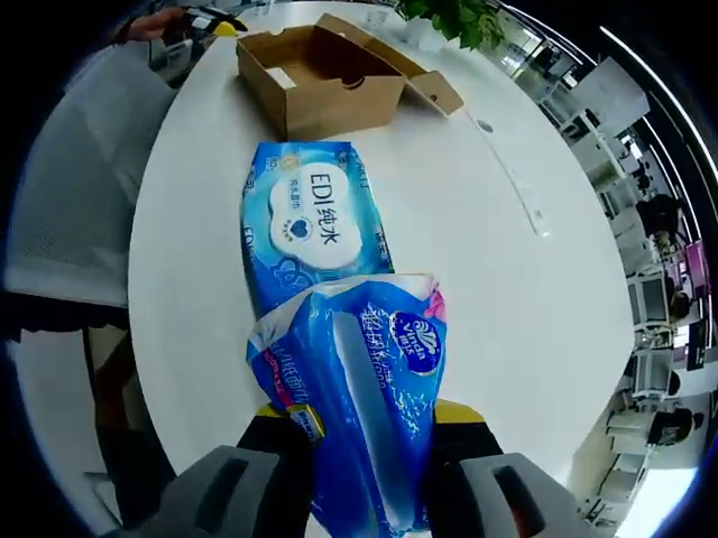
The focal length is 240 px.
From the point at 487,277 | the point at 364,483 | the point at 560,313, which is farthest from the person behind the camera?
the point at 560,313

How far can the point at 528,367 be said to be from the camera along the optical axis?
25.6 cm

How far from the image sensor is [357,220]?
0.194 m

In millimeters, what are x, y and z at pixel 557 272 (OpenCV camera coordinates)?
(321, -27, 314)

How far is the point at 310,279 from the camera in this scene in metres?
0.173

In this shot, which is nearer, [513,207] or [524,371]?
[524,371]

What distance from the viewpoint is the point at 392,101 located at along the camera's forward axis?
234 millimetres

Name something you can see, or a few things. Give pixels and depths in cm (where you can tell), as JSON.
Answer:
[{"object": "soft blue tissue pack", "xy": [366, 381], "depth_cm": 6.9}, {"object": "thin white strip", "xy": [516, 179], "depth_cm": 34.0}, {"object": "blue wet-wipe pack", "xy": [309, 224], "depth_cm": 18.2}, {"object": "shoe box", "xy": [321, 77]}]

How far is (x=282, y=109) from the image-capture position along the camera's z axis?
0.601ft

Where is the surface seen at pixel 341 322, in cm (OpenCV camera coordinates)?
(-0.9, 1.1, 7.6)

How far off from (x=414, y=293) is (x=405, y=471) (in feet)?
0.209

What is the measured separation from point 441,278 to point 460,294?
29 mm

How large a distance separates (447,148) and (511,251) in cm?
18.3

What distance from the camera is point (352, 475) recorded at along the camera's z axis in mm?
60

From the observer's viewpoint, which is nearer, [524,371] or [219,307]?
[219,307]

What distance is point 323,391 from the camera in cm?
6.9

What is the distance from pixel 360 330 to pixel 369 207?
0.485ft

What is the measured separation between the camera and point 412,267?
0.791 ft
